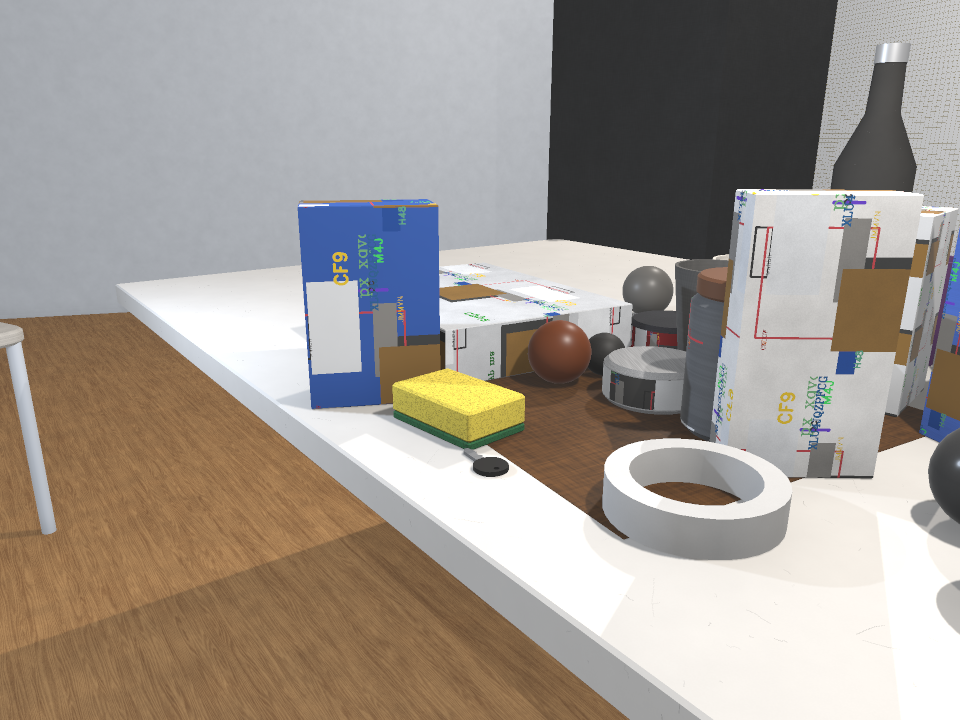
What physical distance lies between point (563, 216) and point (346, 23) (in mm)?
2067

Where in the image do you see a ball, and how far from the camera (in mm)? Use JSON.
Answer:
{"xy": [559, 351], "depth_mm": 618}

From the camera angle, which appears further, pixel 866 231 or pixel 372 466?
pixel 372 466

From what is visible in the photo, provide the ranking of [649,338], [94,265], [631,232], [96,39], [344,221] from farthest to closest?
1. [94,265]
2. [96,39]
3. [631,232]
4. [649,338]
5. [344,221]

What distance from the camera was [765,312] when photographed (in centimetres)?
43.9

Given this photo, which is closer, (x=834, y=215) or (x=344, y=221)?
(x=834, y=215)

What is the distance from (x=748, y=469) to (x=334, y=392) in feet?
1.050

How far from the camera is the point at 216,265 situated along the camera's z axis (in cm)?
364.6

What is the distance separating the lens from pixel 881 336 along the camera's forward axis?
0.442 m

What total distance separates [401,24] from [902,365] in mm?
3506

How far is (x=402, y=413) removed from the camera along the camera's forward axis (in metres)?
0.561

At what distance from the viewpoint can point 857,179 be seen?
28.44 inches

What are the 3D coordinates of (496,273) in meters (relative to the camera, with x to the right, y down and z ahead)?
(0.020, -0.106, 0.884)

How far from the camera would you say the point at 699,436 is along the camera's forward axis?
53.1 cm

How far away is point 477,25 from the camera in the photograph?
366.5 centimetres

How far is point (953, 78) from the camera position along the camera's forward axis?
128.45 inches

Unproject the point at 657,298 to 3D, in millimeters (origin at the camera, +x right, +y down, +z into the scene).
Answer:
(214, -74, 869)

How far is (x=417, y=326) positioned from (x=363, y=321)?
0.043 meters
